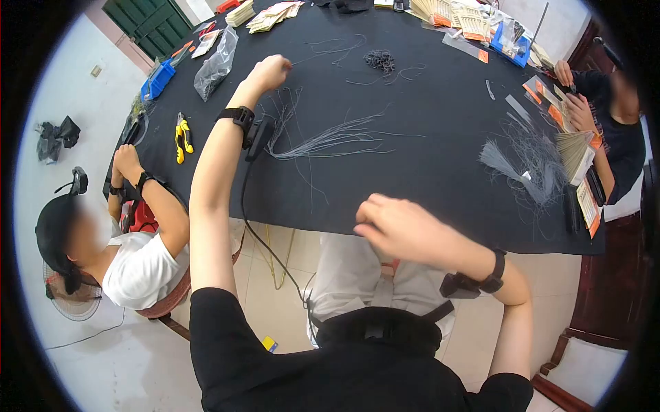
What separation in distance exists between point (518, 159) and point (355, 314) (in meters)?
0.49

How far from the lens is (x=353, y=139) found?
35.7 cm

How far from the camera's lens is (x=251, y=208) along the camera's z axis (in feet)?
1.18

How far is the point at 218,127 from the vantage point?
0.802 ft

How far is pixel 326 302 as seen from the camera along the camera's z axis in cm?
45.6

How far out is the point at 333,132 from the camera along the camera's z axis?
0.36m

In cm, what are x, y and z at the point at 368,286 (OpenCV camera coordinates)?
(7.7, 18.1, 48.7)

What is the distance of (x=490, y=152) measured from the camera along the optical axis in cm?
31.5

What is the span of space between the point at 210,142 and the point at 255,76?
0.14m

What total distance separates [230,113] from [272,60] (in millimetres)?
145

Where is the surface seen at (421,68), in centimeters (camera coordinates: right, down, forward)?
(19.5, -33.3, 37.4)

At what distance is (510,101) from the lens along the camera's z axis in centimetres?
32.1

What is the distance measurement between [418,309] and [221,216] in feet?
1.41

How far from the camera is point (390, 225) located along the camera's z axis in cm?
22.6

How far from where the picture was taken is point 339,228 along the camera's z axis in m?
0.34

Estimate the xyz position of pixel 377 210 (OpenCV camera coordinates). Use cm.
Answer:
(4.8, -0.2, 24.4)
